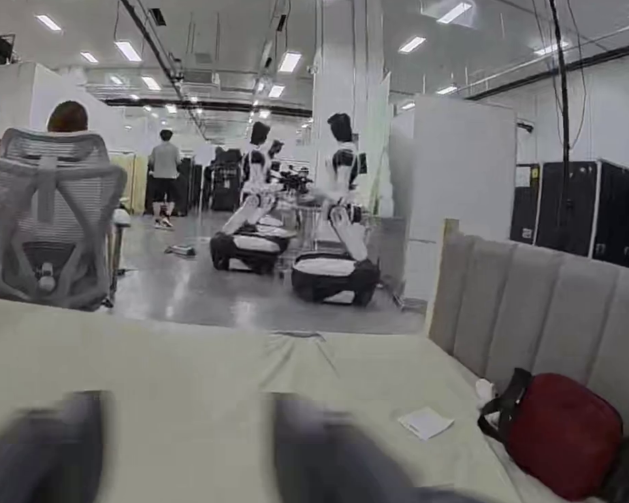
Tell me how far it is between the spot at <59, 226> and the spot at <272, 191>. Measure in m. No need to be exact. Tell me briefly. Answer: 2.8 metres
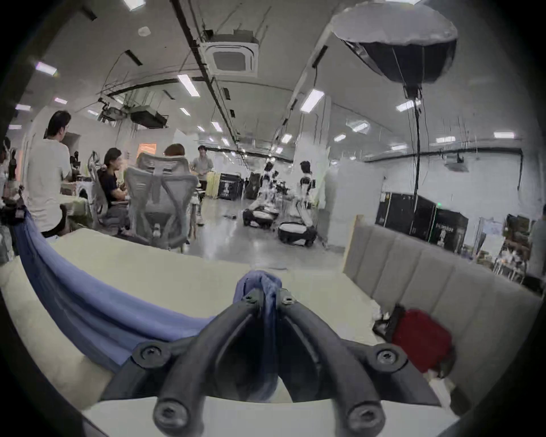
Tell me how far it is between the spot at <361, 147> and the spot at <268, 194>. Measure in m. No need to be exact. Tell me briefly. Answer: 5.9 metres
